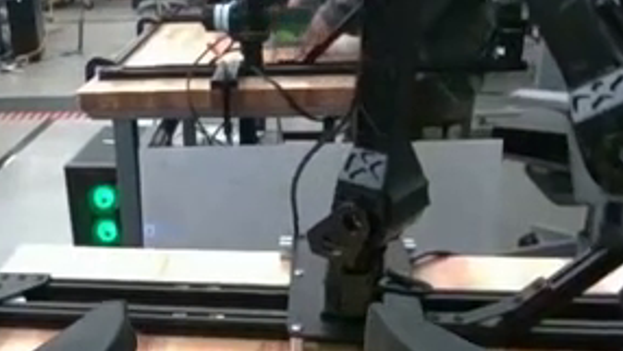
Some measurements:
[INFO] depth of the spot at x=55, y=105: 463 centimeters.
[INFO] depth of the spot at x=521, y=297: 67 centimeters.
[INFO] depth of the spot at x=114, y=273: 76 centimeters.
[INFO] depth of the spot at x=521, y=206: 221 centimeters.
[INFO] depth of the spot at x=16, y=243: 279 centimeters.
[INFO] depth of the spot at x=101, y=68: 187 centimeters.
